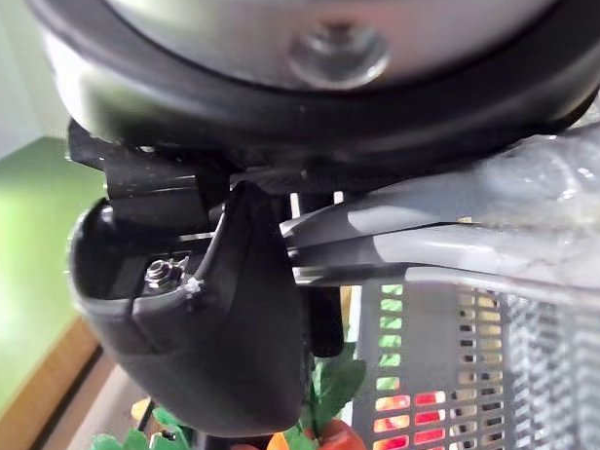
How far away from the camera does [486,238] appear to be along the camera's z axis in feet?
0.20

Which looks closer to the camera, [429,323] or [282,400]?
[282,400]

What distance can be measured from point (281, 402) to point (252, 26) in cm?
8.1

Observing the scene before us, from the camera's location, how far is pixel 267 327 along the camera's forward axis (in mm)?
67

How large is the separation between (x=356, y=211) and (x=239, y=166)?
0.097 feet

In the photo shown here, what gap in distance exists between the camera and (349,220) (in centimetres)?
7.2

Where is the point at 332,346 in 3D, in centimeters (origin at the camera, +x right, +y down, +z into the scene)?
(1.3, 4.7, 11.3)

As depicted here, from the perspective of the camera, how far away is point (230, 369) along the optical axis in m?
0.06

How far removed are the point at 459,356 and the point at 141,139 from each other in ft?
0.82

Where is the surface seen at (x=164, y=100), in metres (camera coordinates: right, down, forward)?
(-0.022, -0.021, 0.049)

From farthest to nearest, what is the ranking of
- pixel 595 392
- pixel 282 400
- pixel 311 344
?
pixel 595 392
pixel 311 344
pixel 282 400

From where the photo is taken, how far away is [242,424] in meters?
0.07

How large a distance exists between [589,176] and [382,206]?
36 millimetres

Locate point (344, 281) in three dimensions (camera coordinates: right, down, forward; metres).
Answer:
(0.013, 0.016, 0.082)

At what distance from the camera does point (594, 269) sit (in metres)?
0.05

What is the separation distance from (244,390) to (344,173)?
0.05 m

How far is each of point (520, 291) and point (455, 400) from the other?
0.664 feet

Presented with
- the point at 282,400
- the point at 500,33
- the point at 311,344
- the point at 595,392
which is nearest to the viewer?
the point at 500,33

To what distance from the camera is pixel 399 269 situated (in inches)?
2.81

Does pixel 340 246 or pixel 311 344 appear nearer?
pixel 340 246

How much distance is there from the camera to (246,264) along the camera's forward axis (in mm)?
61

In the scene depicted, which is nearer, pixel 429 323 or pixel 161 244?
pixel 161 244

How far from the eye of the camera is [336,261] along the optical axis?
0.263ft
